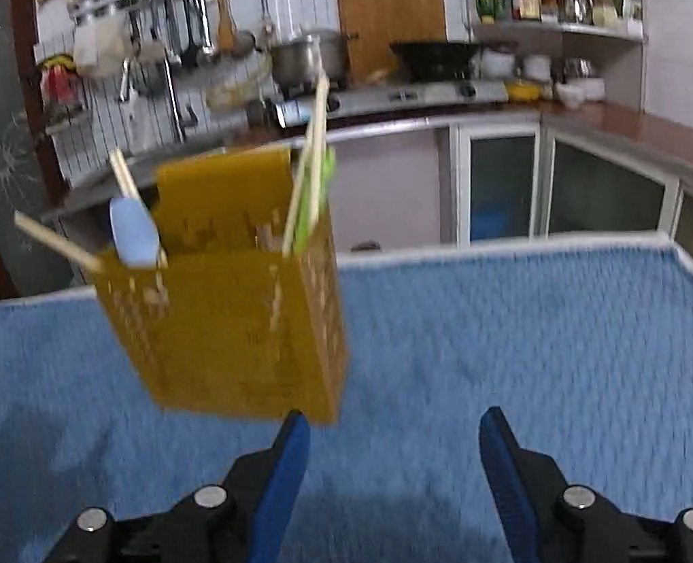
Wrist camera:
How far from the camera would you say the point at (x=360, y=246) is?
It's about 51.5 inches away.
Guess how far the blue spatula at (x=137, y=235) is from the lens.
10.6 inches, roughly.
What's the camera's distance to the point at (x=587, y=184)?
The camera is 41.2 inches from the point at (x=587, y=184).
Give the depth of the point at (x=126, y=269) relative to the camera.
Looks like 8.9 inches.
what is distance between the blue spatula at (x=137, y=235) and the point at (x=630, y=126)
That's roughly 50.3 inches.
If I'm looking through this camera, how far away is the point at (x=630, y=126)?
Roughly 38.1 inches.
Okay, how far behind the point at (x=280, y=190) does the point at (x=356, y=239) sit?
By about 40.3 inches.
